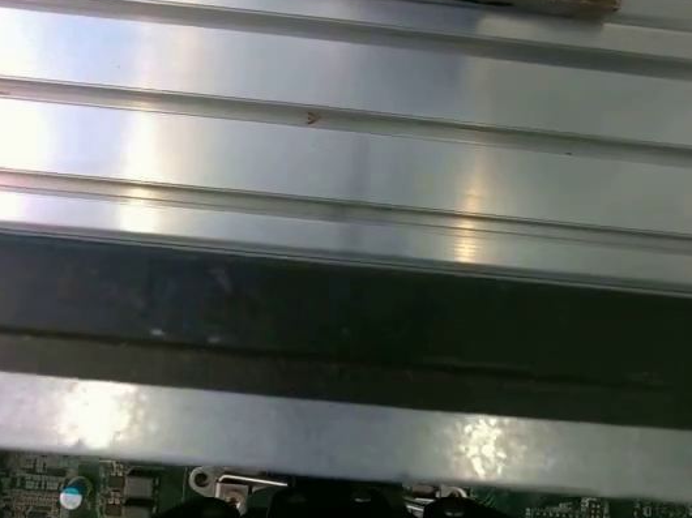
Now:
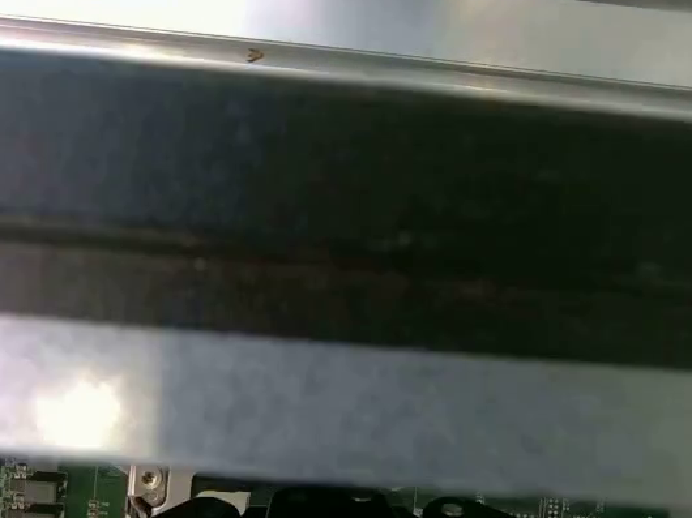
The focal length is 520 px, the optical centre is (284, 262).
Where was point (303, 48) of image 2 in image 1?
[356, 113]
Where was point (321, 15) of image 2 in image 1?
[372, 84]
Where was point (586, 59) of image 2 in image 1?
[607, 121]
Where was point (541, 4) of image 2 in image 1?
[565, 73]
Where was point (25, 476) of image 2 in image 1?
[118, 502]
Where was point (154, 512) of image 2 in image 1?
out of view
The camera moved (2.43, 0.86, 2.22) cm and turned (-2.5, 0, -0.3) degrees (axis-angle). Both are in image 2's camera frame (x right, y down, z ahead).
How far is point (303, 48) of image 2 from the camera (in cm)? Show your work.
Match in image 1: (356, 113)
Lens distortion: small
Corrected for the turn = (356, 113) rotated by (2.5, 0, 0.3) degrees = (358, 89)
Shift in x = 358 - 303 = 55 px
Pixels from centre = 358 - 284 = 74 px
Depth = (focal length * move right - pixels from centre * move ahead) / shift = (520 * 2.43 - 74 * 2.22) / 55 = (1263.6 - 164.28) / 55 = 1099.32 / 55 = 20.0 cm
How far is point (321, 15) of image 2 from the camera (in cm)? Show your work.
Match in image 1: (372, 84)
Lens distortion: small
Corrected for the turn = (372, 84) rotated by (2.5, 0, 0.3) degrees = (374, 59)
Shift in x = 374 - 321 = 53 px
Pixels from centre = 374 - 284 = 90 px
Depth = (focal length * move right - pixels from centre * move ahead) / shift = (520 * 2.43 - 90 * 2.22) / 53 = (1263.6 - 199.8) / 53 = 1063.8 / 53 = 20.1 cm
